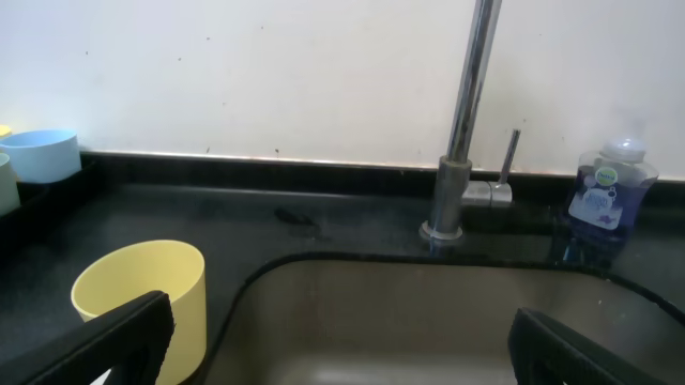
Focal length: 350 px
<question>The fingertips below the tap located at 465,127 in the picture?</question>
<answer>yes</answer>
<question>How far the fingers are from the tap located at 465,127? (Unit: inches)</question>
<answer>13.0 inches</answer>
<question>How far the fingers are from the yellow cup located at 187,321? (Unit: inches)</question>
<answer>6.6 inches</answer>
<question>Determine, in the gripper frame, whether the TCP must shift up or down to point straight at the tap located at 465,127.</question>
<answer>down</answer>
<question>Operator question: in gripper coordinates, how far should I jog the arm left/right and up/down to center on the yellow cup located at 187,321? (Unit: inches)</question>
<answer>3.9 inches left, 4.0 inches down</answer>
